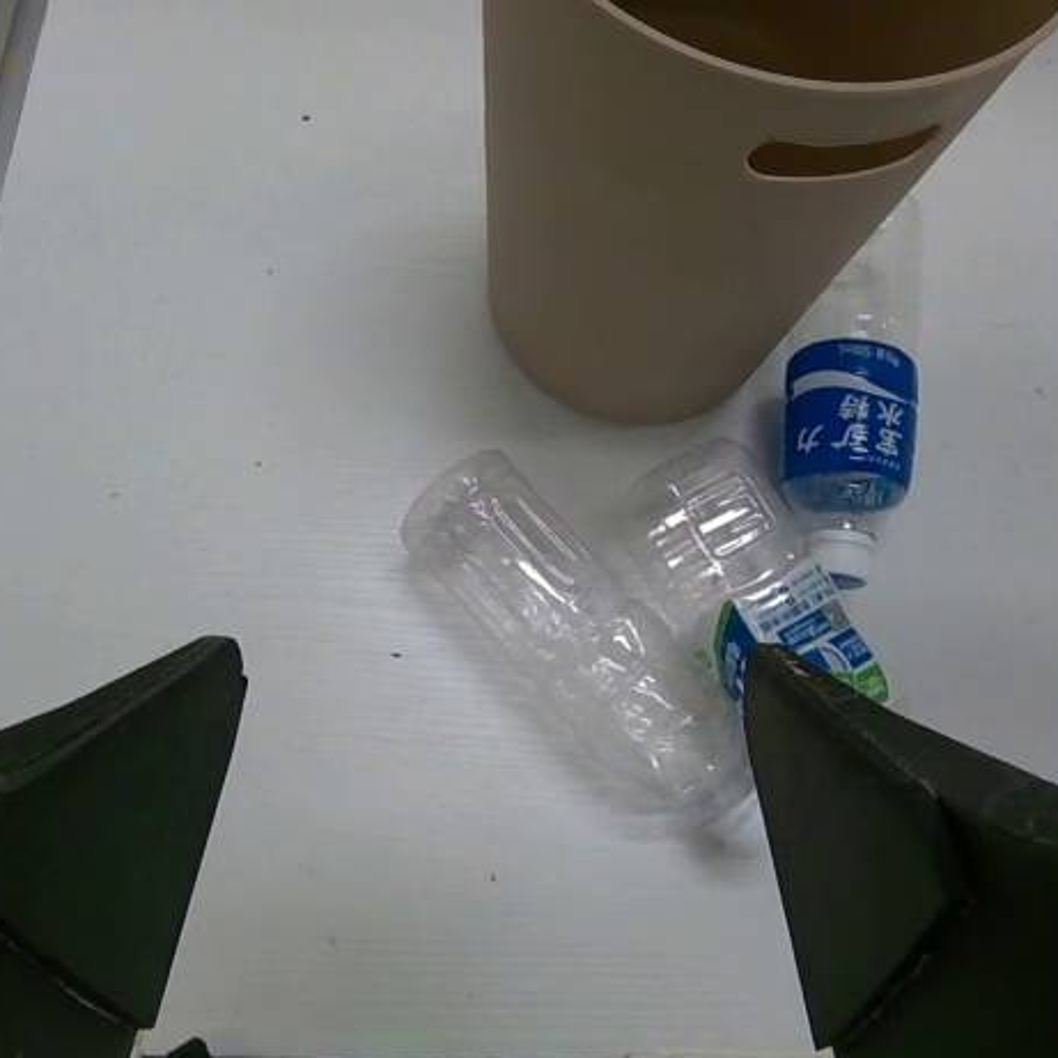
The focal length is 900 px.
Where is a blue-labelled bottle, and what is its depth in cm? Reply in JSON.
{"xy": [850, 400], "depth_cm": 42.0}
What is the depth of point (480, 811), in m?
0.41
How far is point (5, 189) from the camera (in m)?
0.48
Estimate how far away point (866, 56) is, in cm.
34.0
